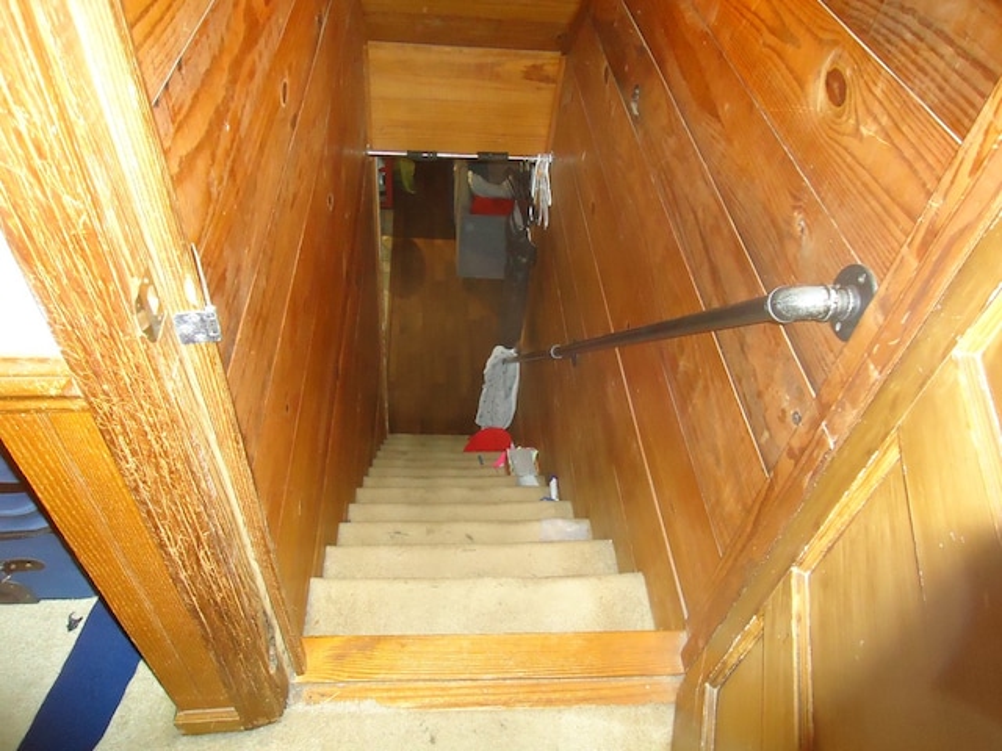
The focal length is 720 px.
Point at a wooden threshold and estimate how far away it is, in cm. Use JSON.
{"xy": [495, 668], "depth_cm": 136.4}
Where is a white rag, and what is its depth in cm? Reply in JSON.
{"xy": [498, 390], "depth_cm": 393.6}
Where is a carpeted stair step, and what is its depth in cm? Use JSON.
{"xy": [476, 606], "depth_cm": 155.3}
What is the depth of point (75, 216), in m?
0.673
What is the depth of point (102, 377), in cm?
76.9
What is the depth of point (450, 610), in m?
1.539
